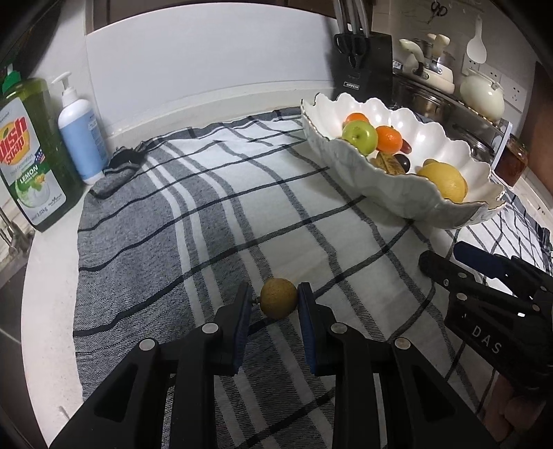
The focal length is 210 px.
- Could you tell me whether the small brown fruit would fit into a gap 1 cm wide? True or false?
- False
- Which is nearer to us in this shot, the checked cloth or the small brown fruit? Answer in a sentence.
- Checking the checked cloth against the small brown fruit, the one with less depth is the small brown fruit.
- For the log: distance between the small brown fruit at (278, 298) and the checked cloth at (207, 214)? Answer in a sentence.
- Measured in 3D, the distance from the small brown fruit to the checked cloth is 11.4 cm.
